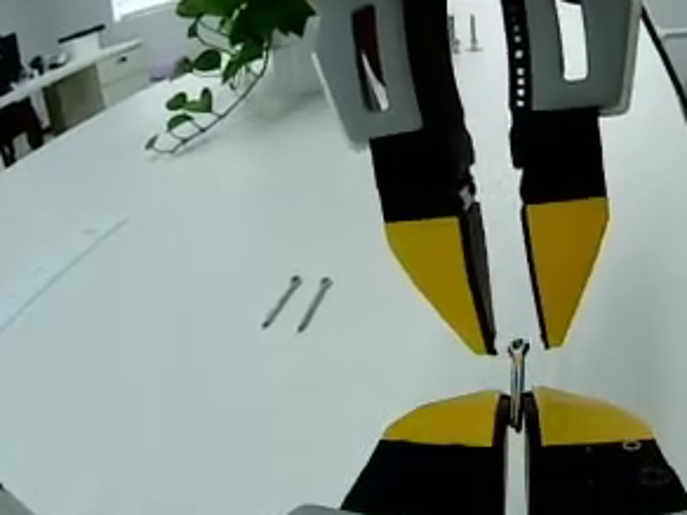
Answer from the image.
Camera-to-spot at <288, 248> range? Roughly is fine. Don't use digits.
sixteen inches
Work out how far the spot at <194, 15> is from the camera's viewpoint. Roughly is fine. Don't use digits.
twenty-seven inches
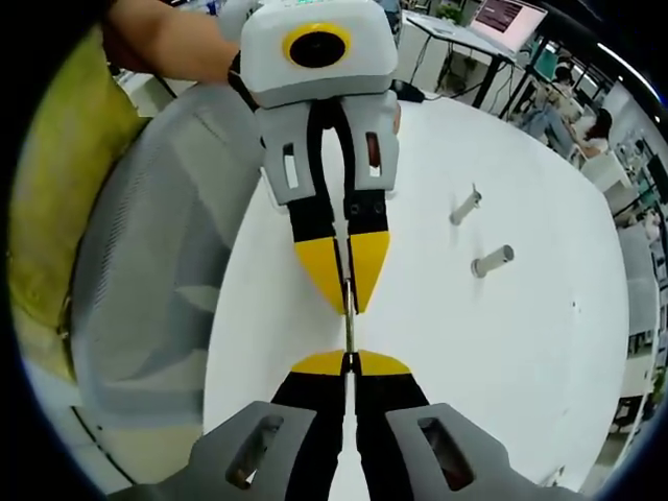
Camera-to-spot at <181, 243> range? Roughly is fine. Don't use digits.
nine inches
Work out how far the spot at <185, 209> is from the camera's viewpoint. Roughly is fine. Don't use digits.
nine inches
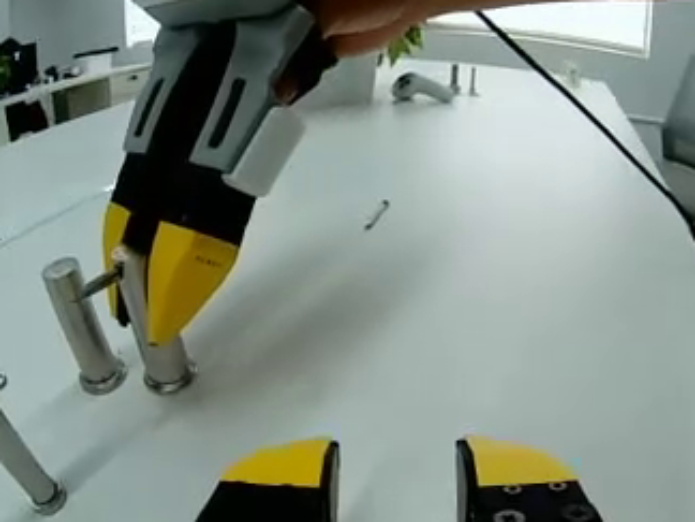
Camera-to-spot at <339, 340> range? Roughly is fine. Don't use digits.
nine inches
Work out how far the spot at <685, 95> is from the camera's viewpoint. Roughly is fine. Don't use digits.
fifty-four inches
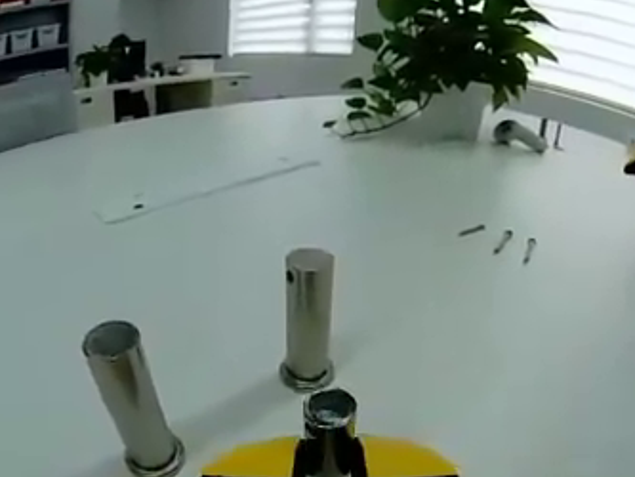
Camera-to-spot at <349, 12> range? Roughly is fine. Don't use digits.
one hundred ten inches
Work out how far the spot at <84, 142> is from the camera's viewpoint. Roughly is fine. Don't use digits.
twenty-seven inches
